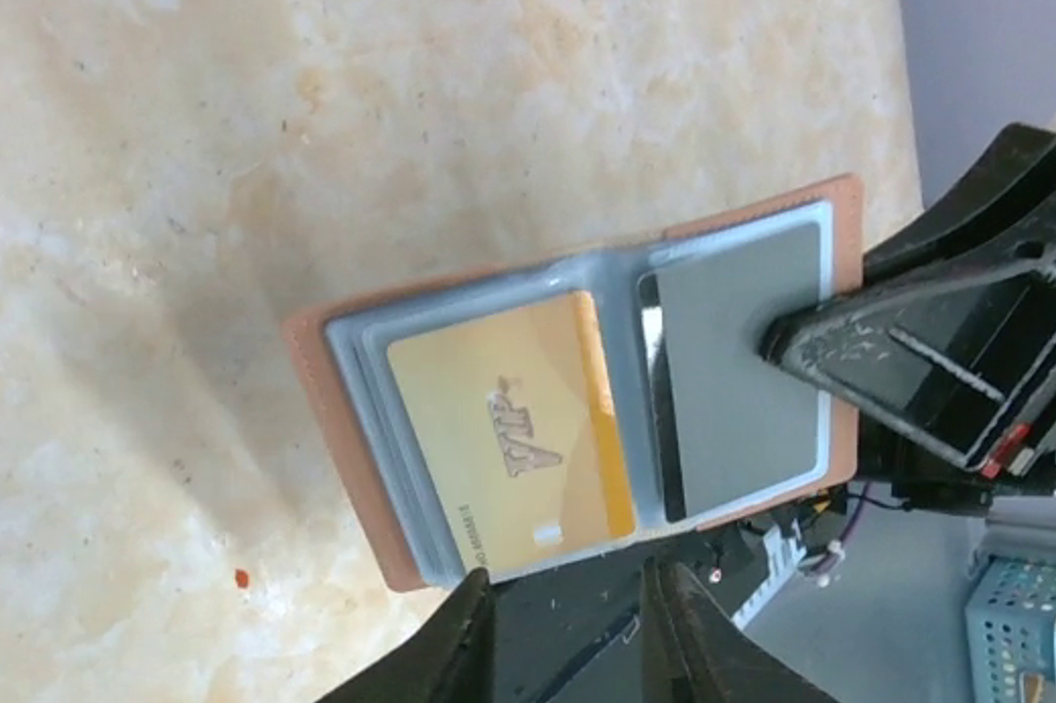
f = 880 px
Question: Does the gold card near [504, 376] have a width larger than 2 cm?
Answer: Yes

Question: Camera-to-grey card near [726, 291] range, in cm? Leave out the unit.
Answer: 23

